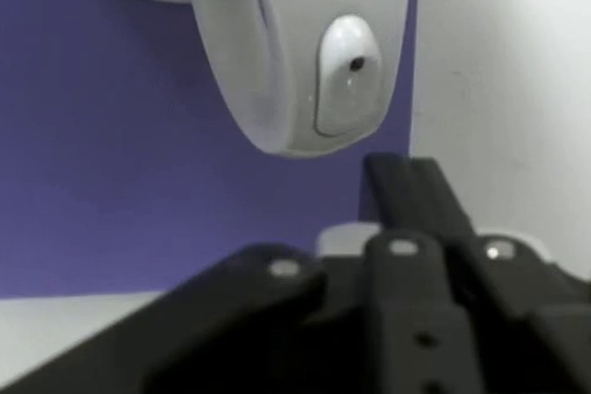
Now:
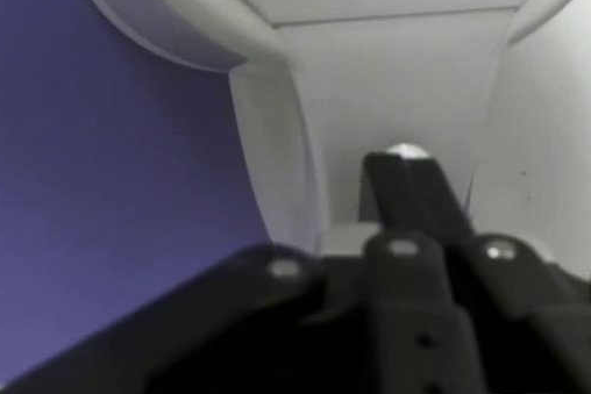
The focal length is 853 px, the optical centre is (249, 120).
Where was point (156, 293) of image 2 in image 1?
[145, 207]
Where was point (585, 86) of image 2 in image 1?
out of view
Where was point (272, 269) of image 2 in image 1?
on the gripper
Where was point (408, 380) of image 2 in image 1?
on the gripper
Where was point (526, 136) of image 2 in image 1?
[457, 45]
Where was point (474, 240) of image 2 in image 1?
on the gripper
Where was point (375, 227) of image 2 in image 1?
on the gripper
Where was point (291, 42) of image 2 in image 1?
out of view
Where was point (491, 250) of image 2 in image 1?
on the gripper
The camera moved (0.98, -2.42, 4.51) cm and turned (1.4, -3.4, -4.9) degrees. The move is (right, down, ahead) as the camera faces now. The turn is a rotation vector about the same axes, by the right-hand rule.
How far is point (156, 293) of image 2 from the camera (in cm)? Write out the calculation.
Same point in image 1: (145, 207)
Lens distortion: small
Corrected for the turn = (145, 207) rotated by (-1.4, 3.4, 4.9) degrees = (188, 221)
Shift in y = 221 - 293 = -72 px
Pixels from centre = 221 - 120 = 101 px
Depth = (focal length × move down - pixels from centre × move ahead) / shift = (853 × (-2.42) - 101 × 4.51) / (-72) = (-2064.26 - 455.51) / (-72) = -2519.77 / (-72) = 35.0 cm
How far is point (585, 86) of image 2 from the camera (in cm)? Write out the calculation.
Same point in image 1: out of view, so can't triangulate
Depth by eye ≈ 37.7 cm
